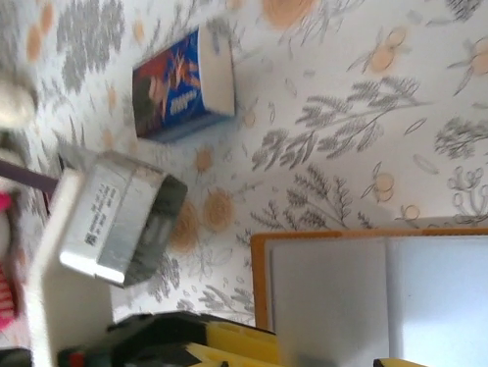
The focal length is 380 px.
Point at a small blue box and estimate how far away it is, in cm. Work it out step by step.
Location: (182, 88)
Edges: (166, 49), (200, 128)
Size in pixels = sqrt((200 - 166)^2 + (128 - 49)^2) = 86 px
Physical size ≈ 5.2 cm
Depth = focal length * physical size / size in pixels = 380 * 5.2 / 86 = 23.0 cm
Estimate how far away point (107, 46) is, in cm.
33.3
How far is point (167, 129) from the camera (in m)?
0.249
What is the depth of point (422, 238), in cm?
16.9
